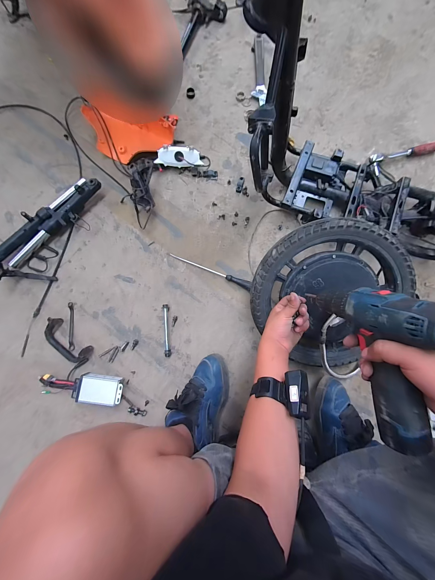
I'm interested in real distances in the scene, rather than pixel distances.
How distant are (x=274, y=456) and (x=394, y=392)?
0.177 metres

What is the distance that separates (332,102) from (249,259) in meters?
0.631

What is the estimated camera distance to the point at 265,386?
1.237ft

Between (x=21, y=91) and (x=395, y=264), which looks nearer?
(x=395, y=264)

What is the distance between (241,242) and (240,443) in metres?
0.529

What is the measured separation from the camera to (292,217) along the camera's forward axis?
0.699 metres

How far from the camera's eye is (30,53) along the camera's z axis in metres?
0.782

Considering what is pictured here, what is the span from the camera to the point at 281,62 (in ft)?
1.311

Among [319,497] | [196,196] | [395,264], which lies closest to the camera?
[319,497]

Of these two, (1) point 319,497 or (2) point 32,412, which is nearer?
(1) point 319,497

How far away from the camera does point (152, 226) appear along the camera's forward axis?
69.3 cm

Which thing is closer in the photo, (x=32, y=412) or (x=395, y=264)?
(x=395, y=264)

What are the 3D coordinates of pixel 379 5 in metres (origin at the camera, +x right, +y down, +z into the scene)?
(0.596, -1.044, 0.801)

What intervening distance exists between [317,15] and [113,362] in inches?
54.82

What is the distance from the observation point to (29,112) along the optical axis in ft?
2.463

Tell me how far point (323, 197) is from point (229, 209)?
0.292 m

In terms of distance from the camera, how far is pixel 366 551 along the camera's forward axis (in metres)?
0.292

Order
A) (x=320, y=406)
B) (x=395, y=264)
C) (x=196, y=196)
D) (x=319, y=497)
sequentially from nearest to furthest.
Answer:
(x=319, y=497) → (x=395, y=264) → (x=320, y=406) → (x=196, y=196)

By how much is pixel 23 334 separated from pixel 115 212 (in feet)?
1.470

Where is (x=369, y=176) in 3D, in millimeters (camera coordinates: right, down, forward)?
(467, -349, 670)

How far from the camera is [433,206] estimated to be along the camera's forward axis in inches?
22.82

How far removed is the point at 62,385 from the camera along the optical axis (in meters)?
0.601

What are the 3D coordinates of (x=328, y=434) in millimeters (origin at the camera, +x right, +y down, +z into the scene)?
(272, 354, 535)
